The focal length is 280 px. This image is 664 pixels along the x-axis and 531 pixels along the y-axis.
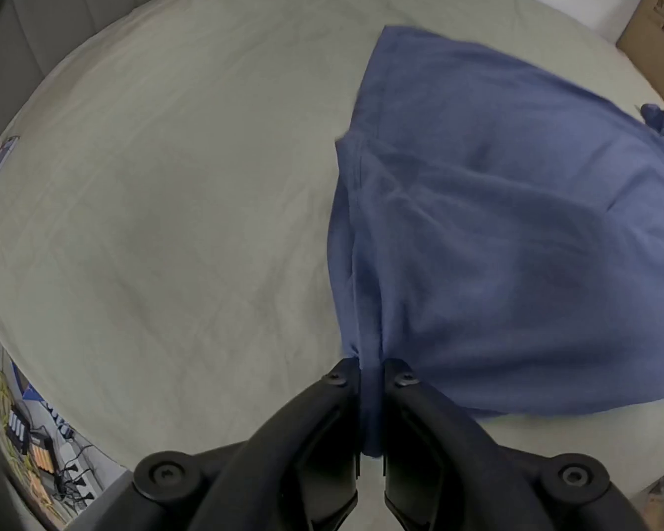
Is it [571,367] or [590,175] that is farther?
[590,175]

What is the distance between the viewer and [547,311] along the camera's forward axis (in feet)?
0.400

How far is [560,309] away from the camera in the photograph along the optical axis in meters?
0.121

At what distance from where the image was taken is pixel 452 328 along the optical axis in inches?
4.84

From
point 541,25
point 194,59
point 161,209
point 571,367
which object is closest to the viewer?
point 571,367

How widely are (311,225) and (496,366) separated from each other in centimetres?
11.9

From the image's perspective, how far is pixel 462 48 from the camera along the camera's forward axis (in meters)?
0.213

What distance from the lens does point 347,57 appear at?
207 mm

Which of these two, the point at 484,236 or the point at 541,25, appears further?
the point at 541,25

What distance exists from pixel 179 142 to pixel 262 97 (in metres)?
0.071

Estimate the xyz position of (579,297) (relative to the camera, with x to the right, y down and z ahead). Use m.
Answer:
(0.145, 0.023, 0.122)

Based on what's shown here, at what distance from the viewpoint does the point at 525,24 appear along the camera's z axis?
294 millimetres

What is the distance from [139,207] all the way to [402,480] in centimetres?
19.6

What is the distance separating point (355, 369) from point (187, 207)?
129 mm

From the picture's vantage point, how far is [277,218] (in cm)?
14.7

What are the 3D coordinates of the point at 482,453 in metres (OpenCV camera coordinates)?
(0.034, 0.046, 0.051)

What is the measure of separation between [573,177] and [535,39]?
343mm

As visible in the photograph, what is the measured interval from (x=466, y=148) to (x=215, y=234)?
0.166m

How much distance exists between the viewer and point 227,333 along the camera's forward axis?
0.125 m

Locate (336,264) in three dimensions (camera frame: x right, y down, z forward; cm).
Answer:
(0.2, 0.0, 13.5)

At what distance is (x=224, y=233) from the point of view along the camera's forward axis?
0.145m

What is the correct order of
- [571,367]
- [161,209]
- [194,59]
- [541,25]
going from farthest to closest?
[541,25] → [194,59] → [161,209] → [571,367]

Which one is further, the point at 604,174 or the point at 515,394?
the point at 604,174
